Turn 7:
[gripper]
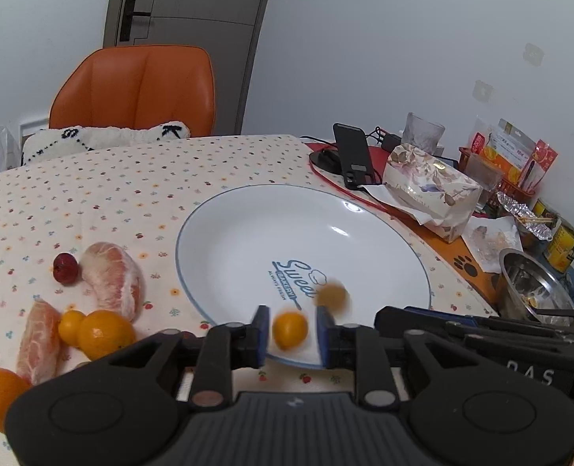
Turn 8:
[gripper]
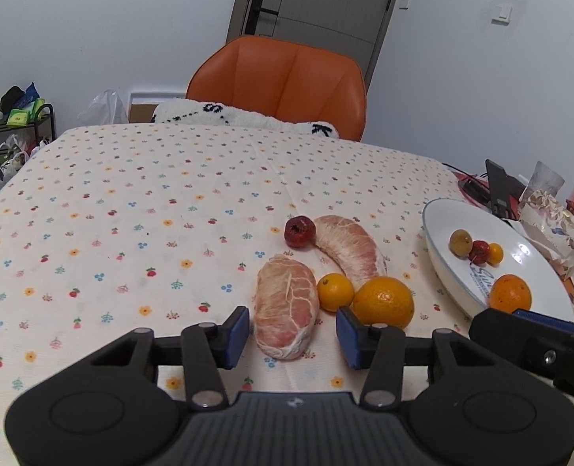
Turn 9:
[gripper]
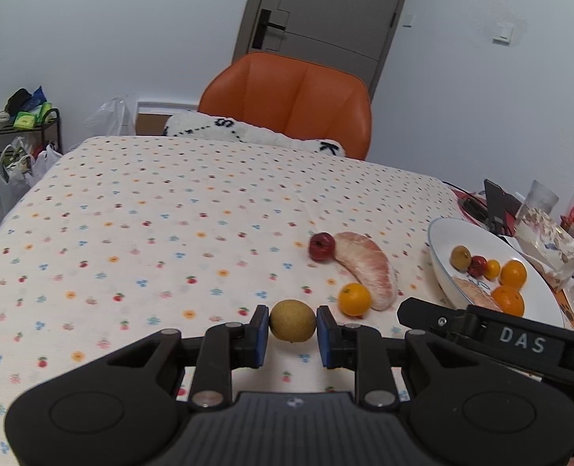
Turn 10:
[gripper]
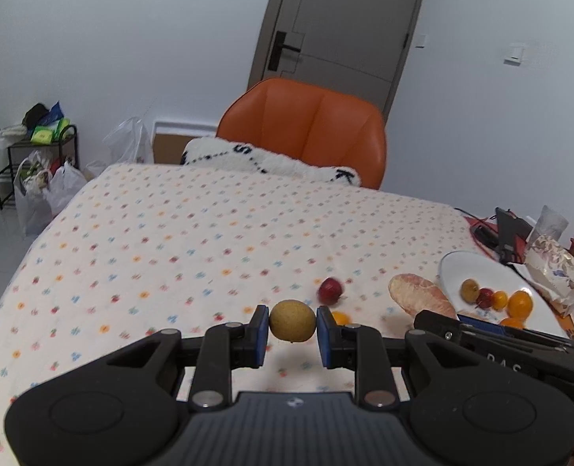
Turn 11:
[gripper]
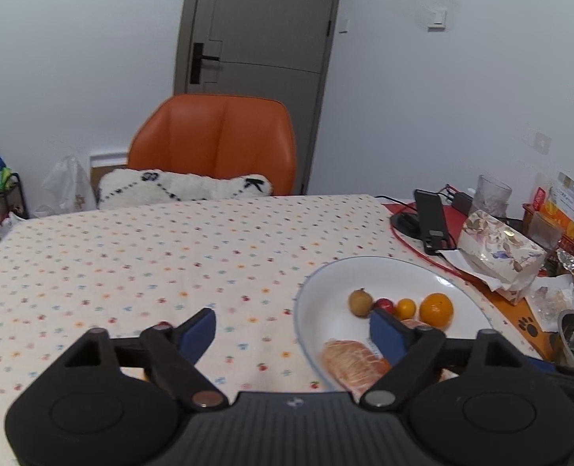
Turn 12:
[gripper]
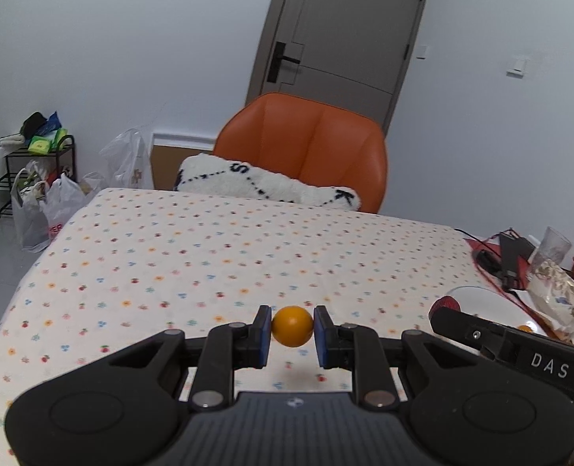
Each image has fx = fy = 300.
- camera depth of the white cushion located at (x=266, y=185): 72.3 cm.
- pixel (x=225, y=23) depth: 123.5 cm.
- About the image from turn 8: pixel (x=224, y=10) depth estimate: 118.4 cm.
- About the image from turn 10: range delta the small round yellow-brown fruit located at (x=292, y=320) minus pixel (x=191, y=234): -16.4 cm.
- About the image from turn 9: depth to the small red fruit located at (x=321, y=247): 25.5 cm.
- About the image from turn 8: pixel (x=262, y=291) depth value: 17.3 cm.
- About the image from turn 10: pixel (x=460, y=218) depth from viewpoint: 56.8 cm.
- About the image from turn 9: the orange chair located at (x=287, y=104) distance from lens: 78.1 cm.
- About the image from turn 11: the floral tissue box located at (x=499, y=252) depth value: 34.8 cm.
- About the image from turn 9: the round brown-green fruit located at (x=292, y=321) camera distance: 14.4 cm.
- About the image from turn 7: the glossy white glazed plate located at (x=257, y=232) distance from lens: 27.8 cm.
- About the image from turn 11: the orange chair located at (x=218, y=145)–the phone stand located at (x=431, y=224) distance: 59.5 cm.
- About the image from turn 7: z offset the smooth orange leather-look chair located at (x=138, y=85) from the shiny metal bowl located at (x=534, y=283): 34.8 cm.
